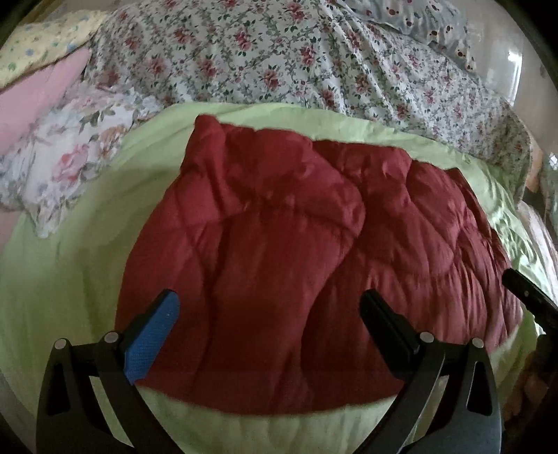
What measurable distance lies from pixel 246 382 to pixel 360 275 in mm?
106

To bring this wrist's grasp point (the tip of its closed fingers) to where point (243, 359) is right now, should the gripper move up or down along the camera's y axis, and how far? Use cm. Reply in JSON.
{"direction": "down", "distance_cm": 4.4}

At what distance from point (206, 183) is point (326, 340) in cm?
16.2

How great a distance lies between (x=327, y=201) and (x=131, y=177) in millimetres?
332

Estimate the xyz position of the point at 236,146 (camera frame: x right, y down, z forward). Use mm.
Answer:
(-36, -92, 227)

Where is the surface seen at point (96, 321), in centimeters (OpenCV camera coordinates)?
(-20.0, 10.7, 17.3)

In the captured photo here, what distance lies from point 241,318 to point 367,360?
0.09m

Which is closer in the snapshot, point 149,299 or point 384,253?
point 149,299

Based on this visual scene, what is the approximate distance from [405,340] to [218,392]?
0.373 ft

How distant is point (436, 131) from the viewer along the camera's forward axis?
1.484 feet

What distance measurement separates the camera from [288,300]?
0.430ft

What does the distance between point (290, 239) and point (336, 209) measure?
54 mm

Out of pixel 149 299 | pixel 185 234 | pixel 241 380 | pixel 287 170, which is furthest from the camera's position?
pixel 287 170

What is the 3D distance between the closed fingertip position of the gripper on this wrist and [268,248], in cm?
3.1

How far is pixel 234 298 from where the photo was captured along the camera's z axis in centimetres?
13.1

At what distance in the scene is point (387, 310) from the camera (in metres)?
0.08

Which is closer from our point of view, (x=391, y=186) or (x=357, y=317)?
(x=357, y=317)

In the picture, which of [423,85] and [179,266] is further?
[423,85]

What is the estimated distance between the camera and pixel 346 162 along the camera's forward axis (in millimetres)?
235

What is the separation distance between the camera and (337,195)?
19.4cm

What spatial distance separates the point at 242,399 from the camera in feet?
0.35

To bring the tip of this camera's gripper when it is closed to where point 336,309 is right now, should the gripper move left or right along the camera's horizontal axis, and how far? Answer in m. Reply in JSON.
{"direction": "right", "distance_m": 0.044}

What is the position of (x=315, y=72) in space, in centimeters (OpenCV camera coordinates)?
(10.8, -35.5, 39.2)

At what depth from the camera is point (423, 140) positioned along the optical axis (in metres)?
0.47

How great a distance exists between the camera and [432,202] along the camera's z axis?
0.658ft

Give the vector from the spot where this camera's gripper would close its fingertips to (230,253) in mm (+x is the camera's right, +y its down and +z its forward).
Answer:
(-27, -17, 20)

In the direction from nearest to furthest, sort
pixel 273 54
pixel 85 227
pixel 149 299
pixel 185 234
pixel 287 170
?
pixel 149 299, pixel 185 234, pixel 287 170, pixel 85 227, pixel 273 54
